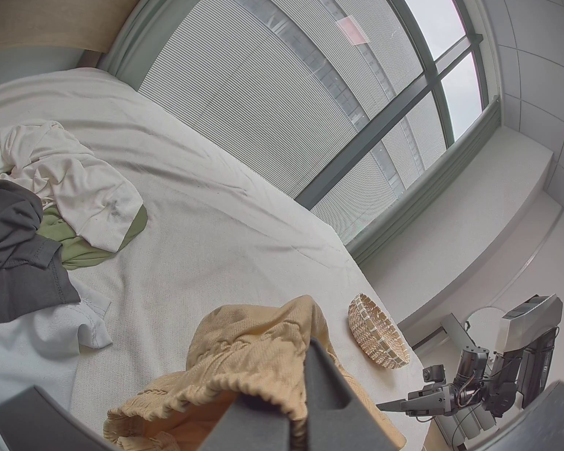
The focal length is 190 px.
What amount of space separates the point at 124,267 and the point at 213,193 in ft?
1.20

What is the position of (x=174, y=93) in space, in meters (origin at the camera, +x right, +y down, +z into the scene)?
(-0.596, -0.733, 0.855)

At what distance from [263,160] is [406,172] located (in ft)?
4.35

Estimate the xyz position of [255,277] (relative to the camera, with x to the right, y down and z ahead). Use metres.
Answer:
(-0.058, 0.112, 0.407)

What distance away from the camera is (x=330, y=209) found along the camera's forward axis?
1.58 m

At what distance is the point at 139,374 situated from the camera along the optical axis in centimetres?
13.6

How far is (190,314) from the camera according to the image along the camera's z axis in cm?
23.9

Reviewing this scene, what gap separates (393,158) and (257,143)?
1.13 m

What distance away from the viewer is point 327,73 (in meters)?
1.02

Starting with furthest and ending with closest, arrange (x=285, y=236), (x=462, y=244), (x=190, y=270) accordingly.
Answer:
(x=462, y=244) → (x=285, y=236) → (x=190, y=270)

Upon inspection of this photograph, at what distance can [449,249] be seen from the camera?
4.778 feet

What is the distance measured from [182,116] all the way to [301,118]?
2.437ft

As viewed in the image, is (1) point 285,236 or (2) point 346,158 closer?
(1) point 285,236

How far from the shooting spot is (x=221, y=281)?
328mm

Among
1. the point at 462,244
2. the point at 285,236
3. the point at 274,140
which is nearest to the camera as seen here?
the point at 285,236

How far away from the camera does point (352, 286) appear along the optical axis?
33.31 inches

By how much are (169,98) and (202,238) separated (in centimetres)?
99.4

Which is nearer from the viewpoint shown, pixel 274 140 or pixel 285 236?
pixel 285 236

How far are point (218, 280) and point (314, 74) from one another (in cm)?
128.9

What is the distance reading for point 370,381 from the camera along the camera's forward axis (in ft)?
1.19

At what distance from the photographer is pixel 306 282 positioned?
1.806 ft

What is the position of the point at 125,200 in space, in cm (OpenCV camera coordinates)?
(-26.1, -4.5, 26.4)
